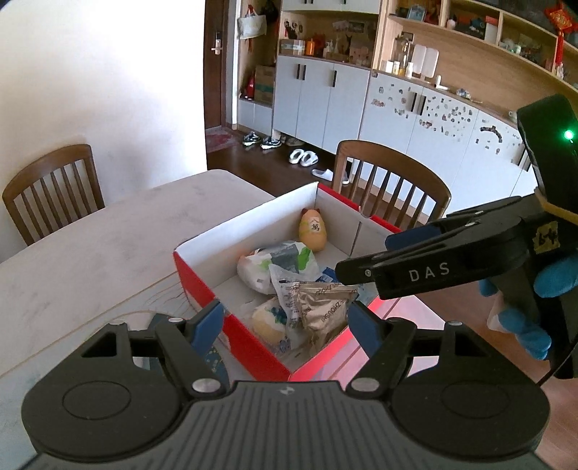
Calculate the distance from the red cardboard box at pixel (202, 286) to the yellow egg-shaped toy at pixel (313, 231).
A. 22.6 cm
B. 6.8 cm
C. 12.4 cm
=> A
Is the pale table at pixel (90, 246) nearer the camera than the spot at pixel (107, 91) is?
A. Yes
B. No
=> A
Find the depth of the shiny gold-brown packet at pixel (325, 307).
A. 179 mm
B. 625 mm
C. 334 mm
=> C
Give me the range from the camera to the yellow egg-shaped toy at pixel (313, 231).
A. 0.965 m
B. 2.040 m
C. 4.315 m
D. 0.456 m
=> D
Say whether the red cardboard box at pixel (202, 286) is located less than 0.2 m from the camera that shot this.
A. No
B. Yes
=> A
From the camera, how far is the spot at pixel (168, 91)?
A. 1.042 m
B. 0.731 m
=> A
